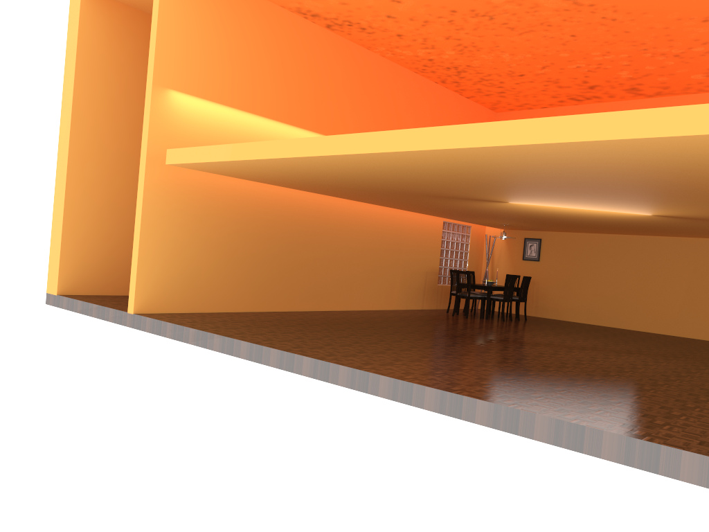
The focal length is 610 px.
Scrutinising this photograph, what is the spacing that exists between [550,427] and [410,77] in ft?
26.7

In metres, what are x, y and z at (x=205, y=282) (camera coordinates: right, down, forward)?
(-1.89, 0.22, 7.82)

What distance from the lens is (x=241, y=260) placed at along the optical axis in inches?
324

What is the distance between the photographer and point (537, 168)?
490 cm

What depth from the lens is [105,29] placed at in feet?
28.3

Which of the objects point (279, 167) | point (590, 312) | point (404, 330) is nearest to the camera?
point (279, 167)

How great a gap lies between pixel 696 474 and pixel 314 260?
657 cm

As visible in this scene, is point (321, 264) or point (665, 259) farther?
point (665, 259)

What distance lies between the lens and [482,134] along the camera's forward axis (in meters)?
4.22

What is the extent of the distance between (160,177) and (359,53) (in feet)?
13.4

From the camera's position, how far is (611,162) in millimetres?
4366

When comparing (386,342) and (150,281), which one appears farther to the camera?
(150,281)

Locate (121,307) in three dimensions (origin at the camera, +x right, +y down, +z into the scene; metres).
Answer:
(-2.90, 0.51, 7.64)

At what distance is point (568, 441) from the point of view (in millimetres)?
3740

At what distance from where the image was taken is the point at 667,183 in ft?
16.6

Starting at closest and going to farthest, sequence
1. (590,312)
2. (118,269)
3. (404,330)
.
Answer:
(404,330), (118,269), (590,312)

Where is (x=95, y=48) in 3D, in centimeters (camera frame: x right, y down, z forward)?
(-360, -302, 855)

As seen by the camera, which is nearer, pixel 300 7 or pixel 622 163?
pixel 622 163

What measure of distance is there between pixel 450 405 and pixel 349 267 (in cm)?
573

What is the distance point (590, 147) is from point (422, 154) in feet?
4.17

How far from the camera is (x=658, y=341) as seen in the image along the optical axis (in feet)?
30.9

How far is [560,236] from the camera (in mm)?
12039

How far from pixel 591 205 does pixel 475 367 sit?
2832 millimetres
